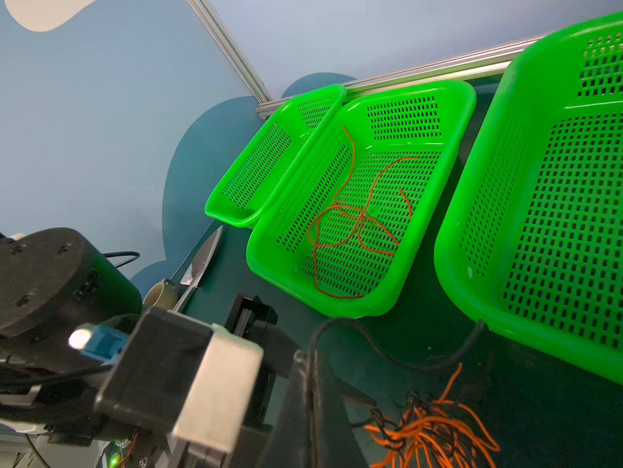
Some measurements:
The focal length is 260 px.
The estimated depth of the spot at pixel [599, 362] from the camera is 17.5 centimetres.
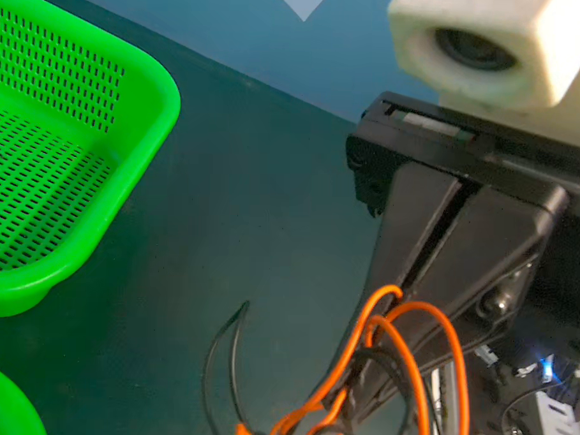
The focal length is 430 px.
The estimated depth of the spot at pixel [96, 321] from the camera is 30.7 centimetres.
